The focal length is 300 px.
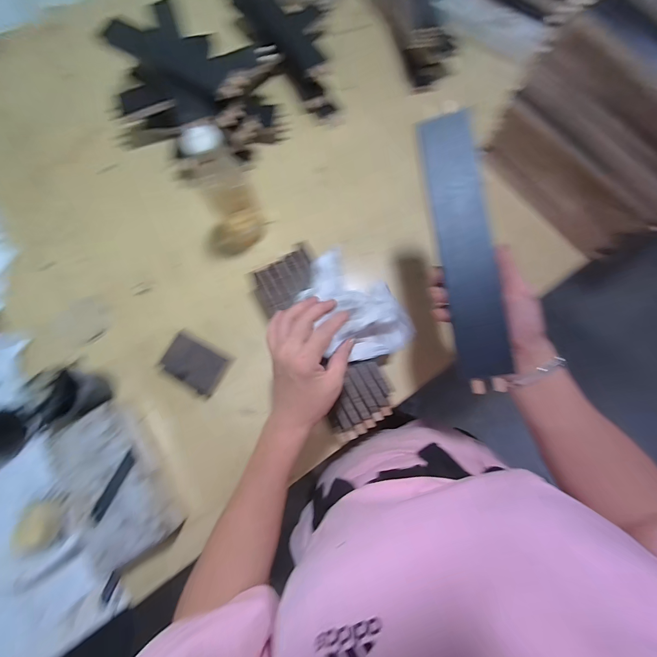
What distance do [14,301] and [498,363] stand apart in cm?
77.5

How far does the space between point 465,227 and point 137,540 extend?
1.822 feet

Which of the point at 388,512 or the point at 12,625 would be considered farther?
the point at 12,625

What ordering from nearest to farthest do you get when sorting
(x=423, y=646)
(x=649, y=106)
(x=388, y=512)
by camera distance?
(x=423, y=646) → (x=388, y=512) → (x=649, y=106)

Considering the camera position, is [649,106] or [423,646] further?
[649,106]

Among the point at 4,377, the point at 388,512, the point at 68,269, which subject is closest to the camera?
the point at 388,512

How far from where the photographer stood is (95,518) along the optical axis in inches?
15.51

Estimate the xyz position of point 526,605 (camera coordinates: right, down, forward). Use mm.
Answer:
(116, 163, 175)

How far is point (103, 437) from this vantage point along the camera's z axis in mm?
432

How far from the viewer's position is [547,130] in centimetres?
47.4

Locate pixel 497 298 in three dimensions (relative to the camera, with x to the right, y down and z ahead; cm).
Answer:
(17.1, -3.0, 30.2)

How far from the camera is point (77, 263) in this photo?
1.959 feet

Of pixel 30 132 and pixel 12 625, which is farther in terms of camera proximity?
pixel 30 132

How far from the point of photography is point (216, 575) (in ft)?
0.901

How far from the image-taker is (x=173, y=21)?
22.19 inches

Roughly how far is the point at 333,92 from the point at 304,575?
764mm

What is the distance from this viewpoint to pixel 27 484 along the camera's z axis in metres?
0.476

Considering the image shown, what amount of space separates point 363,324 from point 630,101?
43.3 centimetres

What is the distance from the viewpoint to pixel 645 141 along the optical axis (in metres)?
0.382

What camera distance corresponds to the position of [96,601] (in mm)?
442

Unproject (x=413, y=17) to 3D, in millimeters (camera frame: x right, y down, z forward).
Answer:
(163, -596, 572)

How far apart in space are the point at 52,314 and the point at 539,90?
35.86 inches

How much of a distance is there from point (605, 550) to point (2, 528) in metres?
0.731
